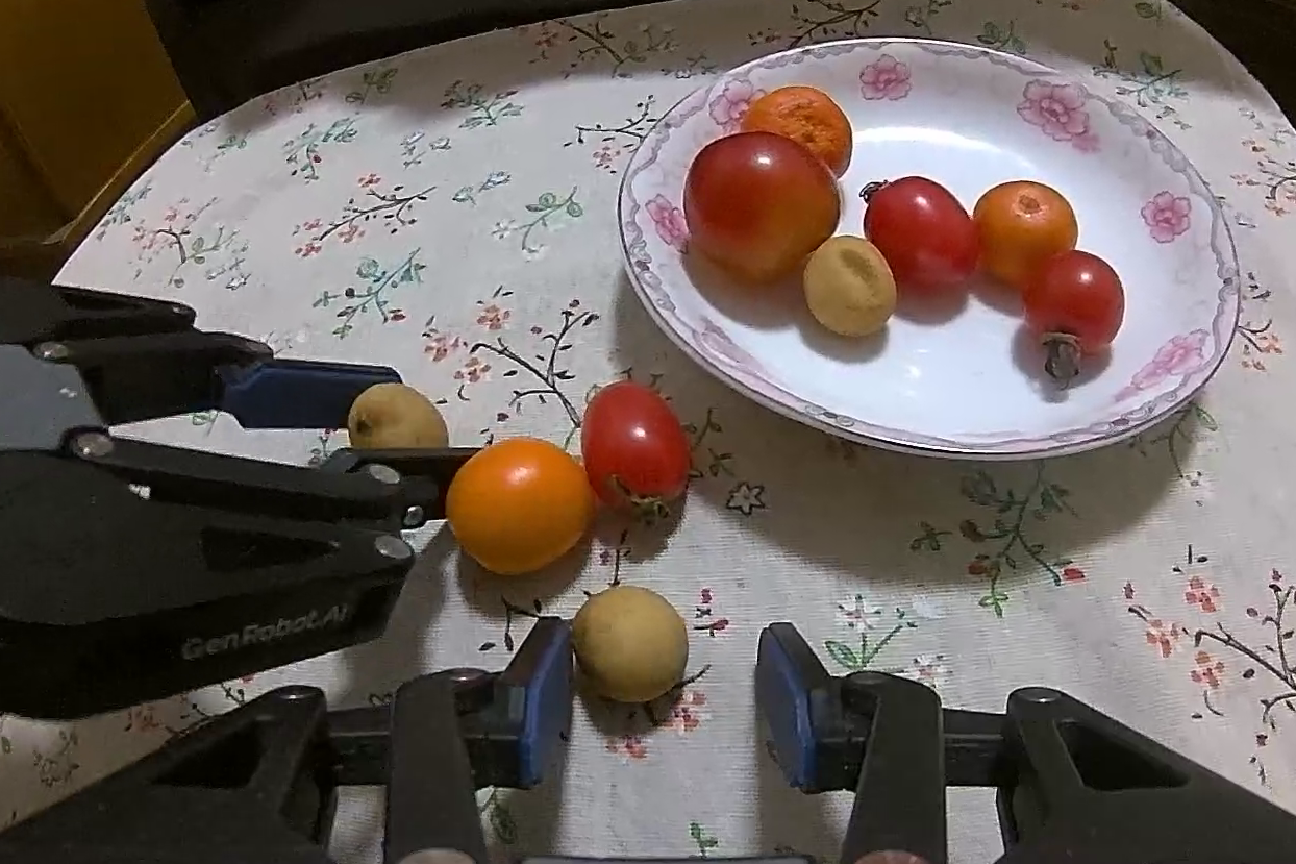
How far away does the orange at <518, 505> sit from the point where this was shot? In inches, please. roughly 6.9 in
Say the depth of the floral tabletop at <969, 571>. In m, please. roughly 0.176 m
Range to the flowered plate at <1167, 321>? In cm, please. roughly 18.4 cm
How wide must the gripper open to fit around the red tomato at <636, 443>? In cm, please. roughly 2.6 cm
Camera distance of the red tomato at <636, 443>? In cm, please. roughly 18.2 cm
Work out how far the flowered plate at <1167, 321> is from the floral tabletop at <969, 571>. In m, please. roughly 0.095 m
